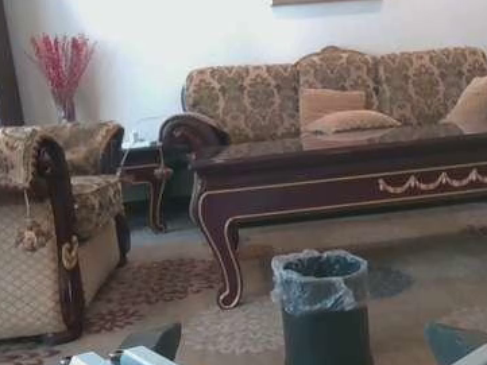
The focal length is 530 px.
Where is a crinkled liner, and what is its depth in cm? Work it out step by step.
Location: (313, 282)
Opposite edges: (274, 282), (367, 282)
Size in the image = 367 - 274 = 93 px
Physical size ~ 22.2 cm
Distance from the camera = focal length * physical size / size in the image = 530 * 22.2 / 93 = 126.5 cm
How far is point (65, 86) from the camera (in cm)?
351.4
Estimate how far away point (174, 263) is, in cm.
245.4
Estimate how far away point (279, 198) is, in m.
1.77
